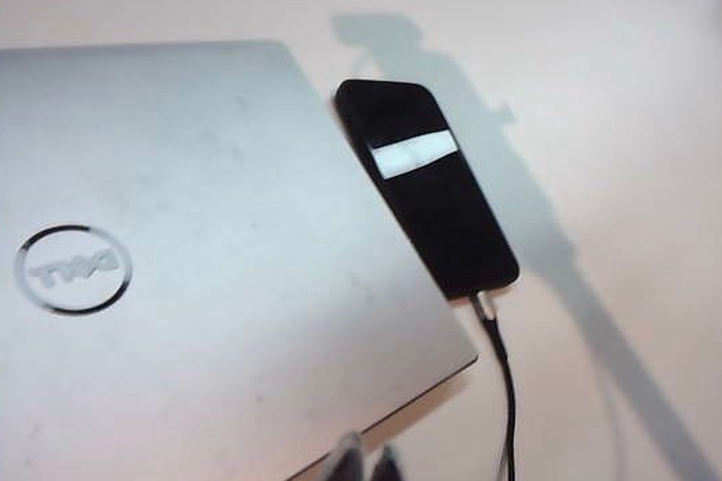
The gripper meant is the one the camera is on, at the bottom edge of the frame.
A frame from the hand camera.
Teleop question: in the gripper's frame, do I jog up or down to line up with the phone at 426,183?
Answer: down
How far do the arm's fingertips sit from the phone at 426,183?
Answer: 30.8 centimeters
